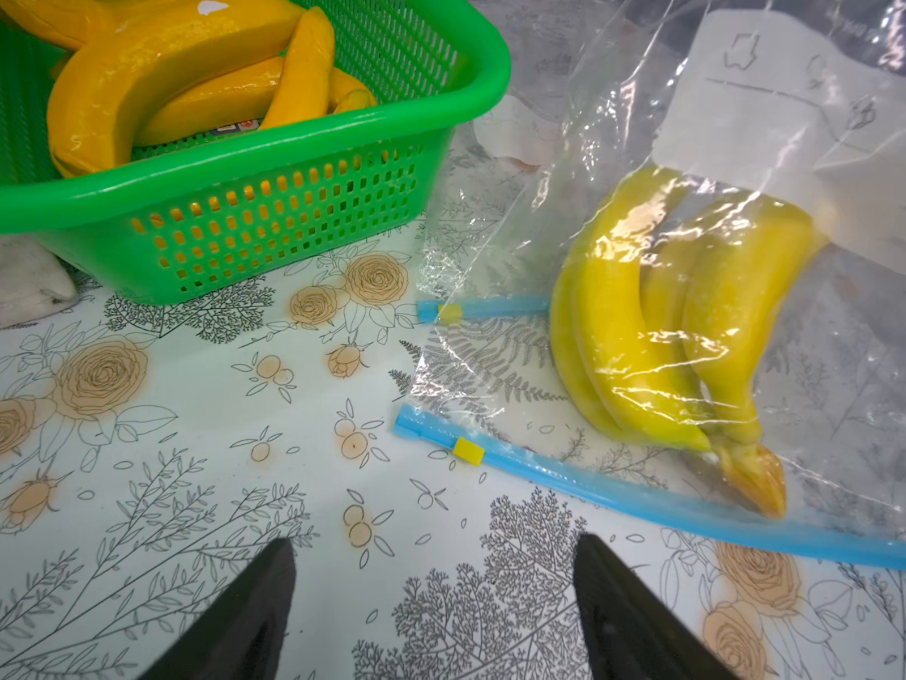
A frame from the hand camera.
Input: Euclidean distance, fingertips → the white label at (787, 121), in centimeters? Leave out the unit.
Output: 19.0
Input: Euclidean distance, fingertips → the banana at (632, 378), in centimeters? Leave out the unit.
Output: 12.3
